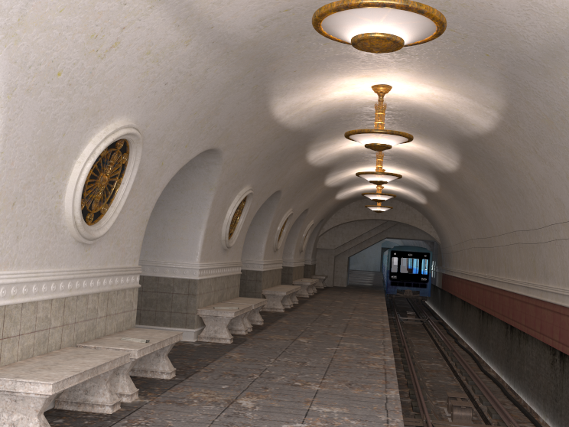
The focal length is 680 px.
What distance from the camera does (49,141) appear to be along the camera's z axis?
17.6 ft

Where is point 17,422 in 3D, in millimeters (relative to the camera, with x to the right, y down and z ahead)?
(-1889, 1483, 4891)

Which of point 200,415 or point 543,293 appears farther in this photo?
point 543,293

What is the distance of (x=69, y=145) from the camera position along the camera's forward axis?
18.7 ft

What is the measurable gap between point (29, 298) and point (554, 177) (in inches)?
269

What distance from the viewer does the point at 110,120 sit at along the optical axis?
6121mm

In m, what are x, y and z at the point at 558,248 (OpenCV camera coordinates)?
(4.14, 0.53, 10.13)

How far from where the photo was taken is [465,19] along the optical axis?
6.62 meters

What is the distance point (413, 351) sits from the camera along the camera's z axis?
62.9ft

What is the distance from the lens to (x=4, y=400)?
4900 millimetres

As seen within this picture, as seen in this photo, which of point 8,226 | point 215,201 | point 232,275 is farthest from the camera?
point 232,275

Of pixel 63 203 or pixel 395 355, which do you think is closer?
pixel 63 203

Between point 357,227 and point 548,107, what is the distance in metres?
22.4

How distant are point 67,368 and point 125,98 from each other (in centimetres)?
238

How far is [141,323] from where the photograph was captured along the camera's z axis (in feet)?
35.6

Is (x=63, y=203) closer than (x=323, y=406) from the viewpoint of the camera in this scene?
Yes

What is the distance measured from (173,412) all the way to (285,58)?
4.10 metres

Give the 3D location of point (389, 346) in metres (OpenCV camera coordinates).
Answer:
(1.81, 2.28, 11.62)

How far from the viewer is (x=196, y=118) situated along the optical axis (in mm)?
7881

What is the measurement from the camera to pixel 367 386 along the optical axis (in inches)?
312

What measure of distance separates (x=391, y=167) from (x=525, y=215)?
721 centimetres

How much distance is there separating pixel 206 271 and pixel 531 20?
6.87 m

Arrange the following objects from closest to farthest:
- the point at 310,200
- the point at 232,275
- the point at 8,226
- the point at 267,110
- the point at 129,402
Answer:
1. the point at 8,226
2. the point at 129,402
3. the point at 267,110
4. the point at 232,275
5. the point at 310,200
